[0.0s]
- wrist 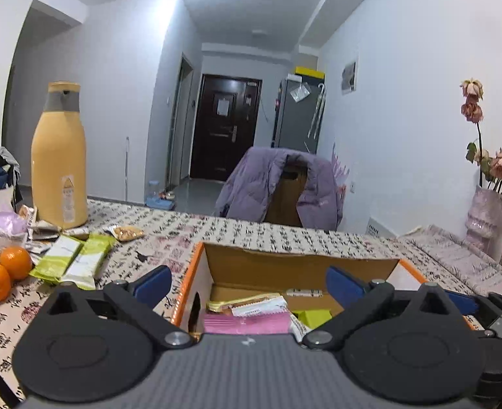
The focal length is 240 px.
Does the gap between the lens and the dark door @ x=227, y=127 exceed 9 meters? No.
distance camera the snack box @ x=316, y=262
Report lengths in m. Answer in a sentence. The snack box @ x=316, y=262 sits about 0.34 meters away.
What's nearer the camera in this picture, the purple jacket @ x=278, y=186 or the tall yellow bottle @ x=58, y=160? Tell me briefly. Closer: the tall yellow bottle
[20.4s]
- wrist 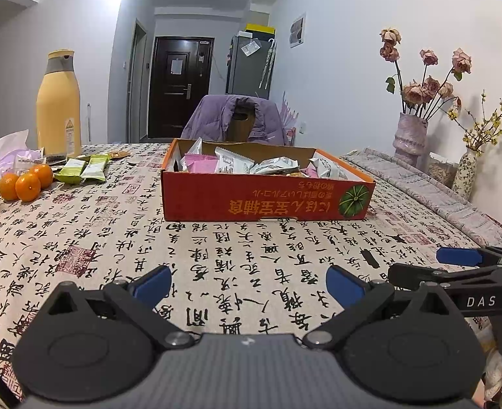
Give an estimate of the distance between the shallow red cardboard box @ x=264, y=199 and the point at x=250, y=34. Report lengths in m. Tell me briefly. About 3.22 meters.
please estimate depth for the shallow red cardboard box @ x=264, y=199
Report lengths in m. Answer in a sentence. The shallow red cardboard box @ x=264, y=199 sits about 0.33 meters away.
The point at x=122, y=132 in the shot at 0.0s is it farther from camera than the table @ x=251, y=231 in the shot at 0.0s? Yes.
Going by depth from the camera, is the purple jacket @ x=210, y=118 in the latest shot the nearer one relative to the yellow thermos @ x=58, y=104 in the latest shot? No.
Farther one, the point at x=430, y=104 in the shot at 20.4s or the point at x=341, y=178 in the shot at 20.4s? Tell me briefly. the point at x=430, y=104 in the shot at 20.4s
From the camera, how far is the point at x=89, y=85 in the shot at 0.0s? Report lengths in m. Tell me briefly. Roughly 2.20 meters.
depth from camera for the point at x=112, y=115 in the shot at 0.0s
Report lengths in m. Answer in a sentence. That's 2.33 meters.
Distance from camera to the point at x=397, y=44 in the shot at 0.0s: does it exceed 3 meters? No.
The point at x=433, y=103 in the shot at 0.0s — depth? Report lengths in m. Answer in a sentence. The depth is 0.91 meters.
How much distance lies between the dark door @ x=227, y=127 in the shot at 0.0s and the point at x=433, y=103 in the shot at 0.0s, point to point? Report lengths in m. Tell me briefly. Best guess: 4.01 meters.
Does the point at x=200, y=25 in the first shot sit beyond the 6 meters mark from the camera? No.
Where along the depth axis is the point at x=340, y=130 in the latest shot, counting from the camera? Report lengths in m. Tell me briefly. 1.50 meters.
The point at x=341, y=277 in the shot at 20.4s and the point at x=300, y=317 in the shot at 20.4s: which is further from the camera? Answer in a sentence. That would be the point at x=300, y=317 in the shot at 20.4s.
